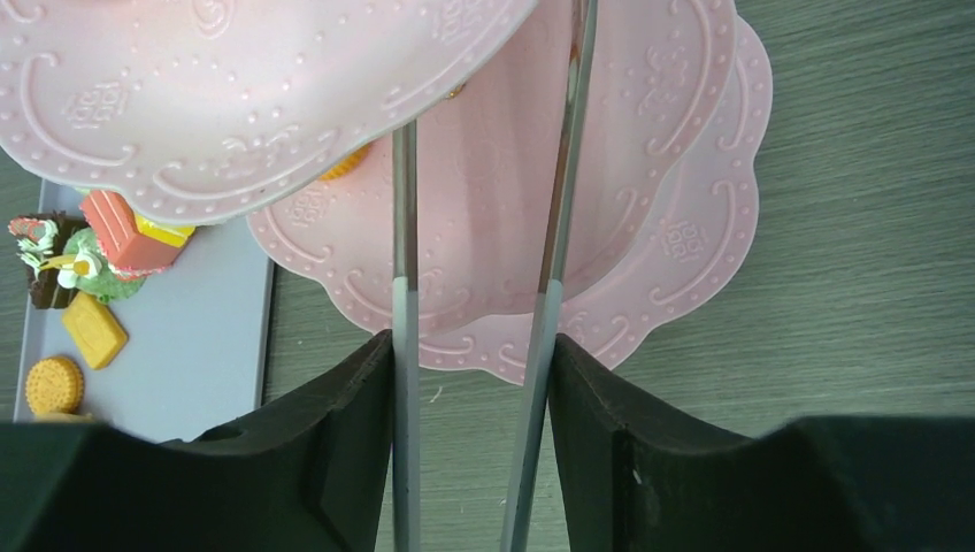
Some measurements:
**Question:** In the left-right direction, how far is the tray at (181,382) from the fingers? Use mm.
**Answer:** Looks like 211mm left.

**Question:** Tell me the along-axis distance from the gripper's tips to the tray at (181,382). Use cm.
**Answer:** The tray at (181,382): 9.0cm.

